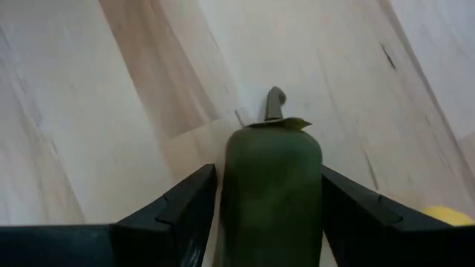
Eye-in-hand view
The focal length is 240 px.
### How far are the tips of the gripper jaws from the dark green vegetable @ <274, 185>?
0.022 meters

